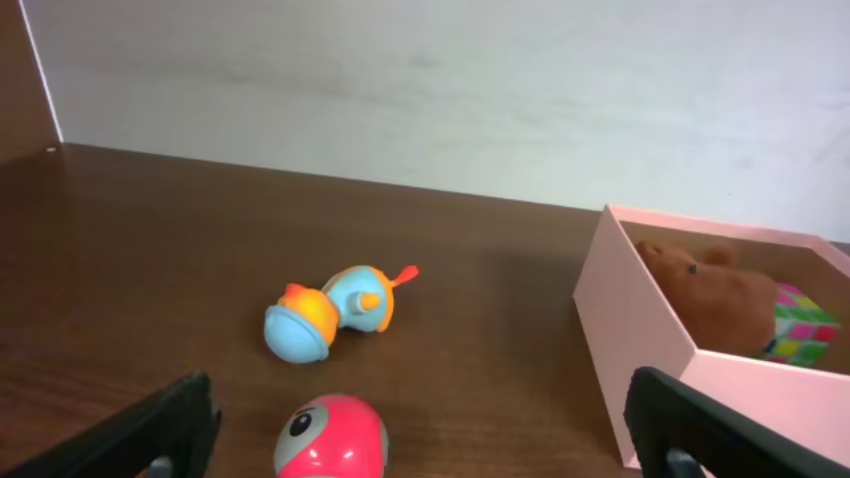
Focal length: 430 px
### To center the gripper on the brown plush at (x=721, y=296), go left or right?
Right

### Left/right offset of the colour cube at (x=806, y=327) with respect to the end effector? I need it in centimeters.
30.5 centimeters to the right

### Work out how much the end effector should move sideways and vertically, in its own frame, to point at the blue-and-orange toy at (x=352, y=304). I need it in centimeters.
5.5 centimeters to the left; 11.7 centimeters down

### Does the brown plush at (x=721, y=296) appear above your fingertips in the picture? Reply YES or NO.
YES

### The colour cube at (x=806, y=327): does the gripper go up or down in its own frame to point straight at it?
Down

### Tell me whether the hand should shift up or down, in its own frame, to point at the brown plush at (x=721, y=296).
Down

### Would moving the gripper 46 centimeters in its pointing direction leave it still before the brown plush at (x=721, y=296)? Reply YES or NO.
NO

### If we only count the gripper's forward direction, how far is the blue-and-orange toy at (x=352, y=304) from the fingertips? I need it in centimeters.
About 20.4 centimeters

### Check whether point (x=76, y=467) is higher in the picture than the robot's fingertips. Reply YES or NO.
NO

